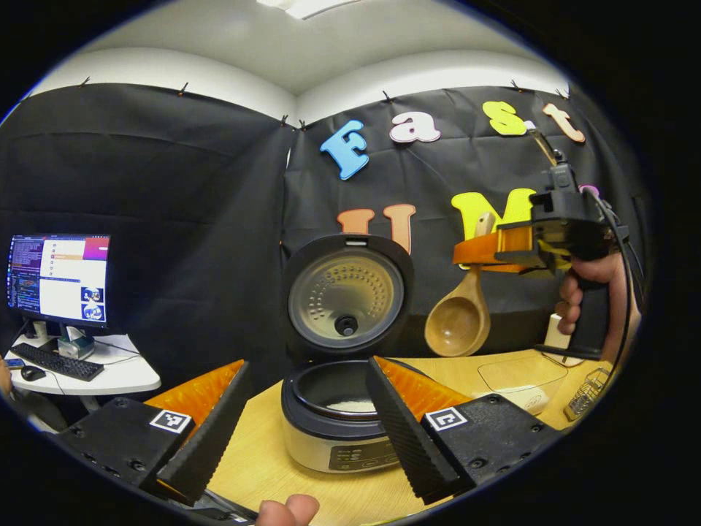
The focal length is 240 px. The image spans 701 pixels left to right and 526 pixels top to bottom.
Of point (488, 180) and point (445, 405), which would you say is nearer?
point (445, 405)

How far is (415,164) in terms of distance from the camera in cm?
84.2

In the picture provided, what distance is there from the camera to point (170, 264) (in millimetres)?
643

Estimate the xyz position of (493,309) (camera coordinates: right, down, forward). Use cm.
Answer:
(48.4, 16.7, 65.9)

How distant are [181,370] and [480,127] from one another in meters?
1.597

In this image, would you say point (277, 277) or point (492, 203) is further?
point (277, 277)

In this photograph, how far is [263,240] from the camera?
3.148 feet

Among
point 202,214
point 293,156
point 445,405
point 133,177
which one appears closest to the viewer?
point 445,405

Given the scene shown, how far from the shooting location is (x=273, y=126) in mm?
1026

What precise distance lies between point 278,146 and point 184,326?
107.8cm

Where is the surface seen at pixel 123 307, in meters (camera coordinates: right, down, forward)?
(-0.737, 0.170, 0.484)

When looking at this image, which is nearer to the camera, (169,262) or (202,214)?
(169,262)

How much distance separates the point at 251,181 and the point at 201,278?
0.536 meters

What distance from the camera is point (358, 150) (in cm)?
97.0

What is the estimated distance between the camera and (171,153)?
59.9cm

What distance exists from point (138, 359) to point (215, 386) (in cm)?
60.2

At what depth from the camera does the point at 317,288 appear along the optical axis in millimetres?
366

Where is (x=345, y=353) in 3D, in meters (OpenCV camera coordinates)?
(-0.005, 0.187, 0.395)

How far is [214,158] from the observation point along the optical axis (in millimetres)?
762

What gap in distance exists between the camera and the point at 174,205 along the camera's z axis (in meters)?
0.642

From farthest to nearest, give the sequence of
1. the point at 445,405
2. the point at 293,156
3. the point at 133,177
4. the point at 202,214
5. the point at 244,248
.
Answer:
the point at 293,156 > the point at 244,248 > the point at 202,214 > the point at 133,177 > the point at 445,405

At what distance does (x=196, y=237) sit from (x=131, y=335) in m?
0.494

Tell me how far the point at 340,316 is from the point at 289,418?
0.217m
